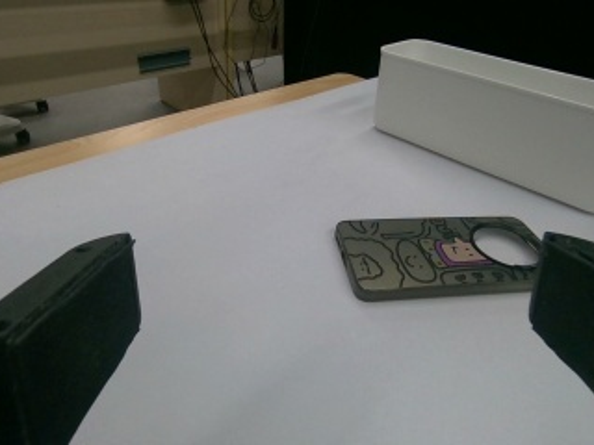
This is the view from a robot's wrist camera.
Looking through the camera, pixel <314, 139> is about 46.5 centimetres away.
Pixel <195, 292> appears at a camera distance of 26.5 centimetres.
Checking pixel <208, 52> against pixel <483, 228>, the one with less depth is pixel <483, 228>.
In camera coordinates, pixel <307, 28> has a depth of 140.8 centimetres.
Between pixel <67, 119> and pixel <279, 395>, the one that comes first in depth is pixel <279, 395>.
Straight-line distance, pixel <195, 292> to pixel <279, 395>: 9.1 centimetres.
